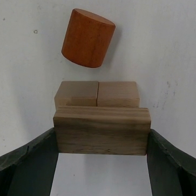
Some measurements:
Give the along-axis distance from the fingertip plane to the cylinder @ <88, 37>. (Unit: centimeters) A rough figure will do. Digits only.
3

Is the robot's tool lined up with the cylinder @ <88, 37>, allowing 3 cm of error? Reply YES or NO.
NO

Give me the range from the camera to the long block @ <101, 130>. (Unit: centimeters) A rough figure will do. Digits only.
13

